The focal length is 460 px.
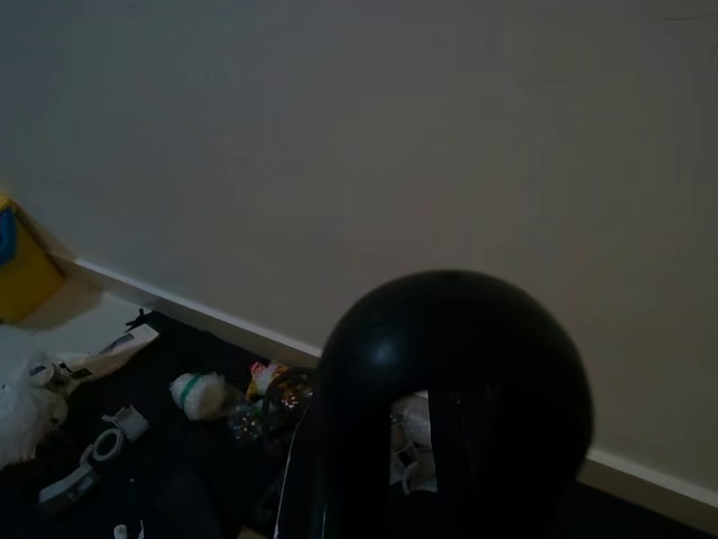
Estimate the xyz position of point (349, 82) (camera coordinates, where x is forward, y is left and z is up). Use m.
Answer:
(0.359, 0.005, 0.147)

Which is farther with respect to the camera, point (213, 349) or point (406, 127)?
point (213, 349)

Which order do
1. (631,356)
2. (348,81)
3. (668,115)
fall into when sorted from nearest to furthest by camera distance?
(668,115), (348,81), (631,356)

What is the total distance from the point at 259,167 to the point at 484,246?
9.42 inches

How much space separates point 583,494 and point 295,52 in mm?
571

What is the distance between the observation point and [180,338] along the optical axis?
78.4 centimetres

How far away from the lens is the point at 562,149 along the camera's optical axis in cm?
31.7

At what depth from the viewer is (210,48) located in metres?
0.40

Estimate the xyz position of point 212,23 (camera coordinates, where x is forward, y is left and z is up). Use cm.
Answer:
(37.7, 11.9, 20.5)

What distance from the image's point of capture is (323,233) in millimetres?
488

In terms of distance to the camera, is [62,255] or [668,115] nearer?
[668,115]

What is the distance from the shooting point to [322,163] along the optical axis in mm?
426

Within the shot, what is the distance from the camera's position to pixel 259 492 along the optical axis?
57.5cm

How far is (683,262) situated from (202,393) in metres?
0.59

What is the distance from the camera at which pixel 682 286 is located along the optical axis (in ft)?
1.12

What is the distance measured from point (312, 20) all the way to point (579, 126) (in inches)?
8.18

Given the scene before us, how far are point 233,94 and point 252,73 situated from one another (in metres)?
0.04

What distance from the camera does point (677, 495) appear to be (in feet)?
1.57

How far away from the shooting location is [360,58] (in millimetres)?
341

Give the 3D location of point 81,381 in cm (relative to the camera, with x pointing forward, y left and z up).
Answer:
(73.9, 44.7, -18.6)

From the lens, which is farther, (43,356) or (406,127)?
(43,356)

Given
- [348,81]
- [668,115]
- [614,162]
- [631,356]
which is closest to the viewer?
[668,115]

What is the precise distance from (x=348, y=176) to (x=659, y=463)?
17.49 inches
